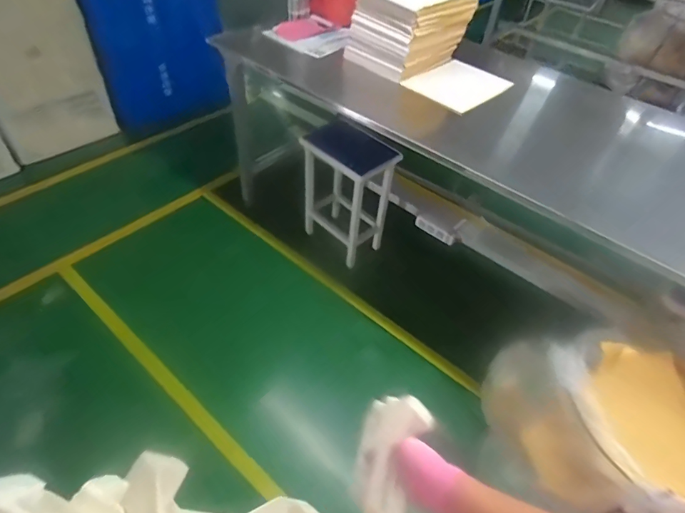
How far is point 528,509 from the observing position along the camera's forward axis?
1.481ft

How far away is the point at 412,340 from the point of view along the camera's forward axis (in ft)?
5.436

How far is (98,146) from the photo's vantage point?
2492mm

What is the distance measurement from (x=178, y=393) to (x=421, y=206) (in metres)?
1.175

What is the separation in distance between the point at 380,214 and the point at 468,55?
2.447 feet

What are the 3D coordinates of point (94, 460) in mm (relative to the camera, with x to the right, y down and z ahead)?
(-754, 622, 1291)

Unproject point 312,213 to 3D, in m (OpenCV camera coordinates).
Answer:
(-0.133, -0.190, 1.866)

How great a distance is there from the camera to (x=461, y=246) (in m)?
1.744

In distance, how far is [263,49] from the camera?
2574 millimetres

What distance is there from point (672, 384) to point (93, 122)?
9.247 ft

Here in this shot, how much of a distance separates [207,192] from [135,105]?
2.663 ft

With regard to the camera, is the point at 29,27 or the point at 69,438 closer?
the point at 69,438

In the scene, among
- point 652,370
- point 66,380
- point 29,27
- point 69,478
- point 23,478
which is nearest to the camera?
point 23,478

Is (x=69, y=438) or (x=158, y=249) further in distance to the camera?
(x=158, y=249)

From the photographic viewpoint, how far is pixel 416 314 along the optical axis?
2027 millimetres

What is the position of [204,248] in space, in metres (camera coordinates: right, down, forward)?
(-0.688, -0.041, 2.116)

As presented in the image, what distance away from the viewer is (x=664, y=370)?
38.43 inches

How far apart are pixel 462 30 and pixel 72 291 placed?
5.949ft

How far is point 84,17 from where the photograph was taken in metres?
2.137

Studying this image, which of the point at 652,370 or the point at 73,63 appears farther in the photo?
the point at 73,63

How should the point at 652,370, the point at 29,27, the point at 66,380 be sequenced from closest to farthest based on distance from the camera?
the point at 652,370 → the point at 66,380 → the point at 29,27

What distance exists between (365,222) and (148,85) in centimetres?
162.6

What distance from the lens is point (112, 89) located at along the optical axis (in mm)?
2411
